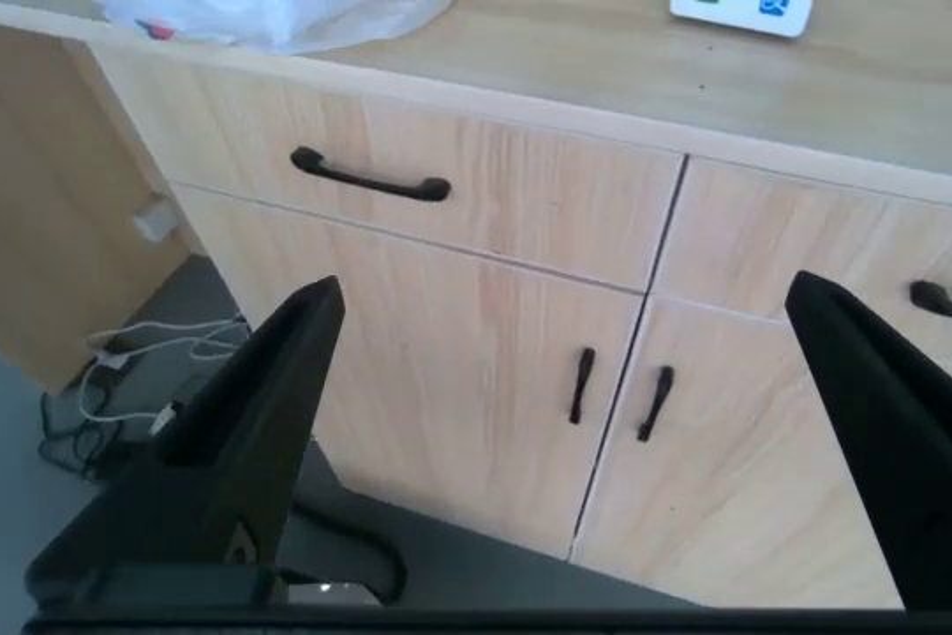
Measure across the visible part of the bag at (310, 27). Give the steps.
Actual span: about 17.5 cm
Edge pixels: (131, 27), (418, 27)
Apparent span = 418 - 131 = 287 px
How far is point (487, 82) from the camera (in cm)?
37.5
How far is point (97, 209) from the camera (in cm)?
126.6
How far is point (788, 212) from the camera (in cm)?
37.2
